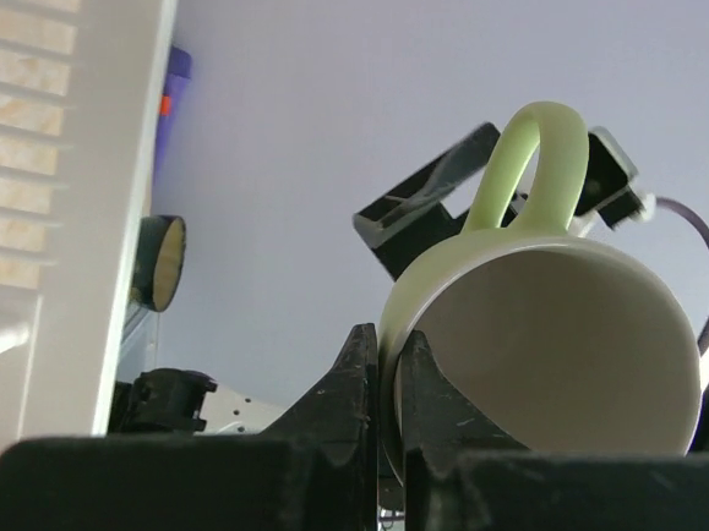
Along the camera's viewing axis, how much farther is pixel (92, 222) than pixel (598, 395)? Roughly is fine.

13 centimetres

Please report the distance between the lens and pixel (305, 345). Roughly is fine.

92 centimetres

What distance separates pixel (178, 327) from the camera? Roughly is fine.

92 centimetres

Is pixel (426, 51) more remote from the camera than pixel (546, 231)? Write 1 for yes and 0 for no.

1

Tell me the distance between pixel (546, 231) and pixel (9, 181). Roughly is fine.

27 centimetres

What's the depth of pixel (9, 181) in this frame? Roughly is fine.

28 centimetres

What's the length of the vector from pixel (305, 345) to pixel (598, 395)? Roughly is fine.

79 centimetres

